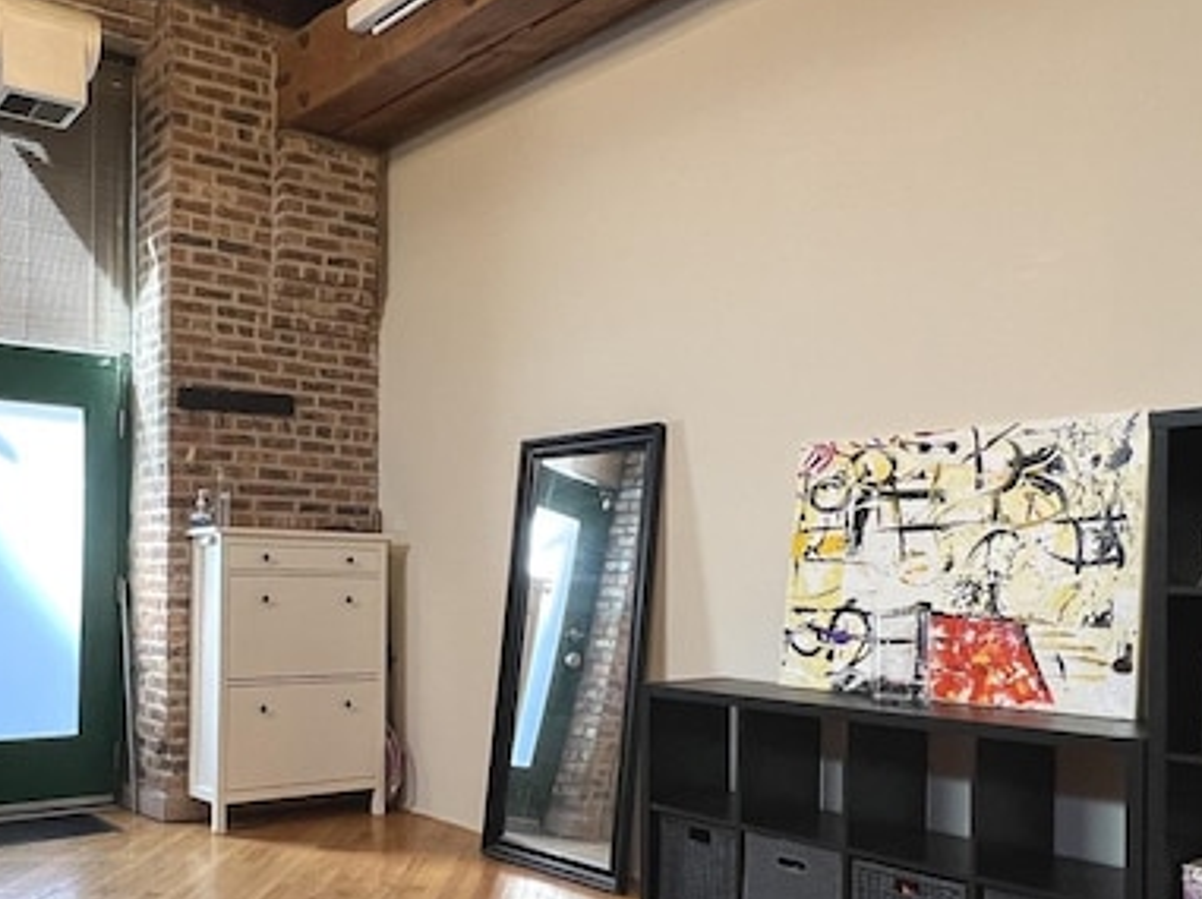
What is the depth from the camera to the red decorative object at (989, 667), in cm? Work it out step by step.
Edges: (925, 691), (1051, 691)
Physical size parallel to the image plane ≈ 33.4 cm
Size in the image = 1051 - 925 = 126 px
Focal length ≈ 1180 px
Distance = focal length × physical size / size in the image = 1180 × 33.4 / 126 = 312.8 cm
